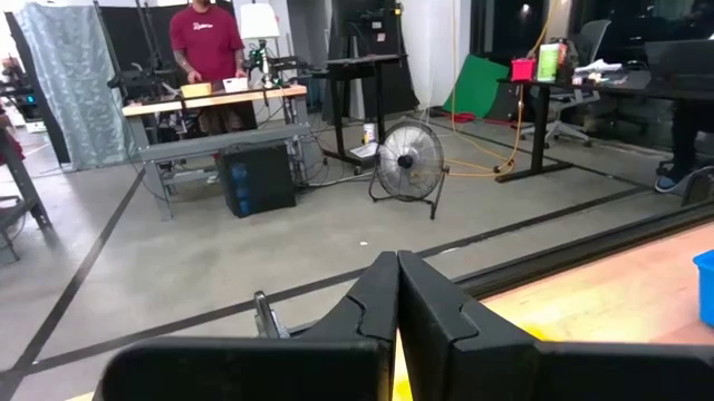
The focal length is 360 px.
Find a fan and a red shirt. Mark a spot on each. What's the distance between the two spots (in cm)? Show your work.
Fan: pixel (409, 168), depth ≈ 232.4 cm
Red shirt: pixel (204, 33), depth ≈ 245.2 cm
Gap across the image ≈ 167.3 cm
Depth gap = 245.2 - 232.4 = 12.8 cm
Straight-line distance = √(gap across the image² + depth gap²) = √(167.3² + 12.8²) = 167.8 cm
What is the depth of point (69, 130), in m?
3.59
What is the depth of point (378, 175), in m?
2.46
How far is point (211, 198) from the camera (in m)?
2.93
